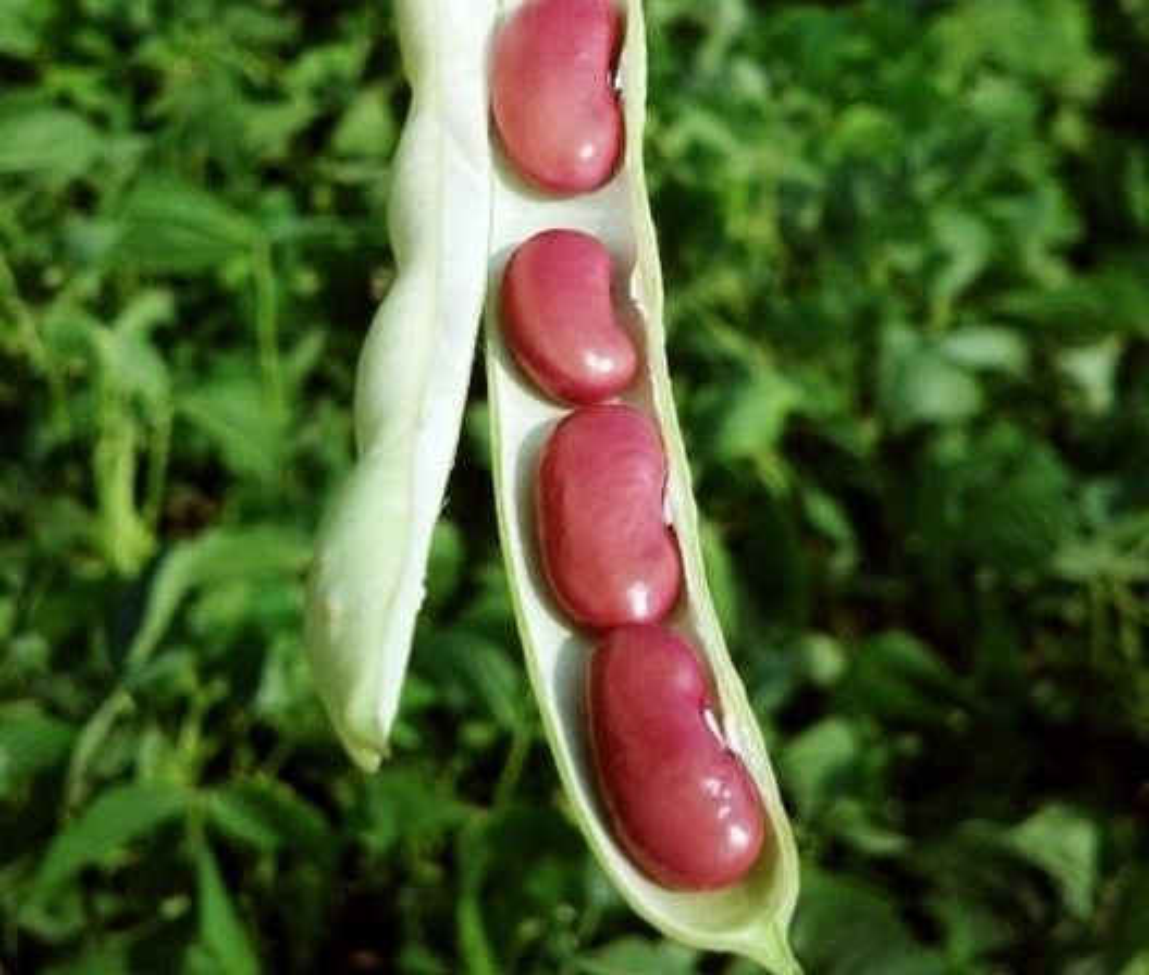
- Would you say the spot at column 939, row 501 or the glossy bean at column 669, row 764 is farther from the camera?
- The spot at column 939, row 501
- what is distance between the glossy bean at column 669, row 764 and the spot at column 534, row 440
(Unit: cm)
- 3.0 cm
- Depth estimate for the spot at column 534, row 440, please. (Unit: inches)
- 9.4 in
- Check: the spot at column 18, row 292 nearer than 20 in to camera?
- Yep
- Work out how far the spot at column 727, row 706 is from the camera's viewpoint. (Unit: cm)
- 22.7 cm
